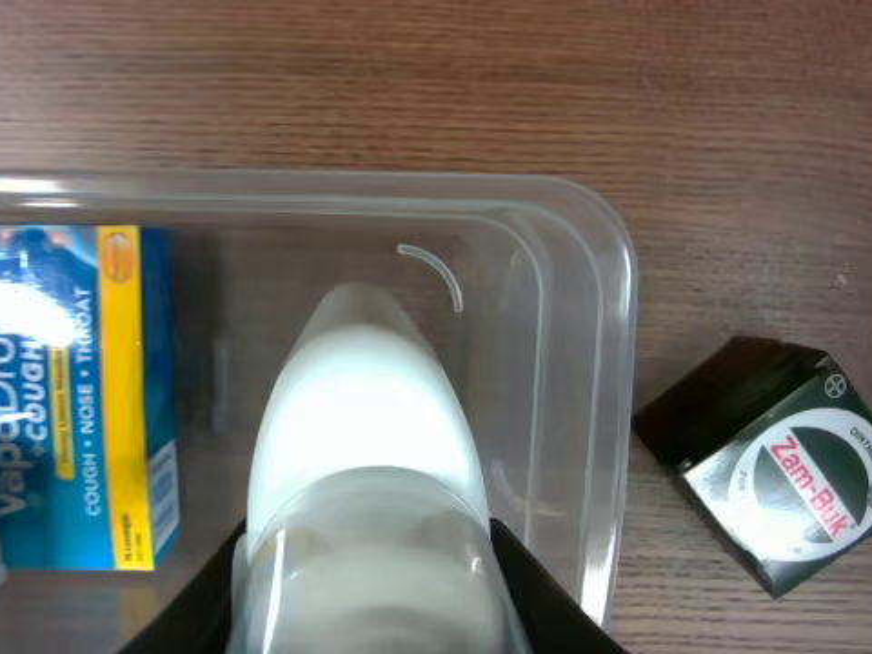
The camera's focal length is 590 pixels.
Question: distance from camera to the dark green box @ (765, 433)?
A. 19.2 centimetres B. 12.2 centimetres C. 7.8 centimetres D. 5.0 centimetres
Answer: A.

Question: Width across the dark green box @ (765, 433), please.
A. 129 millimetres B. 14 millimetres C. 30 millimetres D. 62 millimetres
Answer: D.

